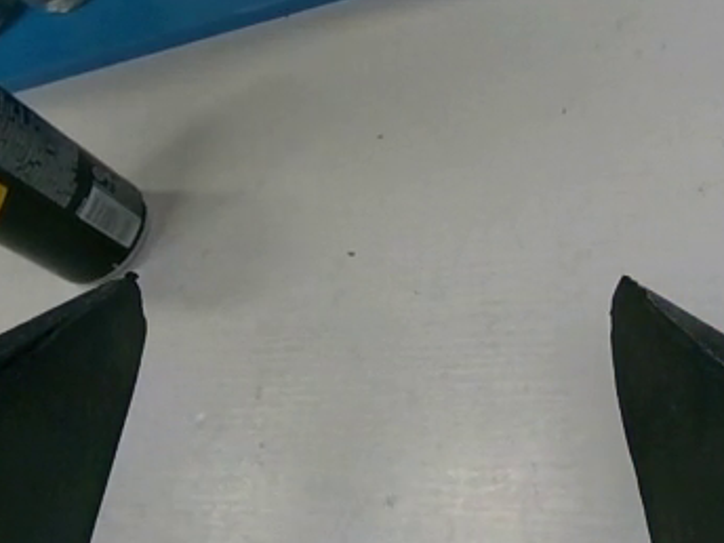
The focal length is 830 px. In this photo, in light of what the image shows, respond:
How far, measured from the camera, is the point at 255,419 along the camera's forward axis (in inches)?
13.53

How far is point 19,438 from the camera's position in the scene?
0.108 meters

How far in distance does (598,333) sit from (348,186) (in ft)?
0.438

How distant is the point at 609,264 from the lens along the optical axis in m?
0.308

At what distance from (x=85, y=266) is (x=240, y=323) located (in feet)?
0.269

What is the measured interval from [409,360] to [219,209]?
0.132m

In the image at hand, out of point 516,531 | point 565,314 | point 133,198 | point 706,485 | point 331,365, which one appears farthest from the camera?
point 133,198

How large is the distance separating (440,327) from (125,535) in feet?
0.502

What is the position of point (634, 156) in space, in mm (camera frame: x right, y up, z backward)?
(108, 46, -321)

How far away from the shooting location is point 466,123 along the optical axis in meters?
0.361

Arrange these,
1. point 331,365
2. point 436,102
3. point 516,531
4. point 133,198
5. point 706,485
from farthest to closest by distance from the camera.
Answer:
point 133,198 > point 436,102 > point 331,365 > point 516,531 > point 706,485

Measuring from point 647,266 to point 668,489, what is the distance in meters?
0.199

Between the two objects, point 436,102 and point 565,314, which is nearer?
point 565,314

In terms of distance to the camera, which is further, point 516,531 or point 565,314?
point 565,314

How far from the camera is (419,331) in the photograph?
32.9cm

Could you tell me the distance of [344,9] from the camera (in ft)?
1.392

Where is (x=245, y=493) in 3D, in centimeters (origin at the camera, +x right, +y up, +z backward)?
(-4.5, -8.6, -33.2)

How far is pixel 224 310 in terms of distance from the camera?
37.4cm

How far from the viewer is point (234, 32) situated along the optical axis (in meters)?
0.453

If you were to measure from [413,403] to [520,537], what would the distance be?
0.063 meters

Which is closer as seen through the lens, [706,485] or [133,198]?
[706,485]

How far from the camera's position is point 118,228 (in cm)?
39.2

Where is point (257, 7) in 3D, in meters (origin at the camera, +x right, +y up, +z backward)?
(-0.056, 0.143, -0.440)
